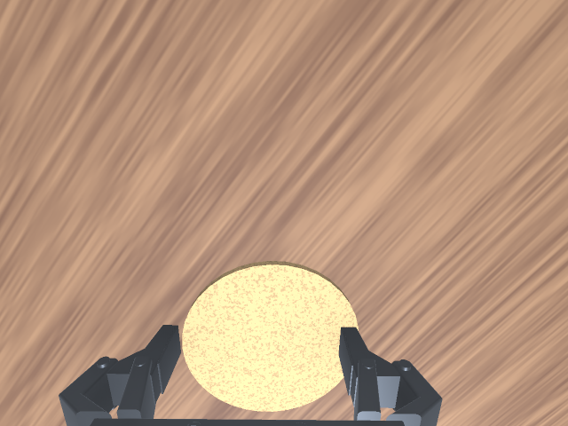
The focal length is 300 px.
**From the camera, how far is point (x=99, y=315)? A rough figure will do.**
14 centimeters

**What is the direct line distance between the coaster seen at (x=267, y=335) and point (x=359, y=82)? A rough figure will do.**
12 centimeters

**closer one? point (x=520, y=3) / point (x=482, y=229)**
point (x=520, y=3)

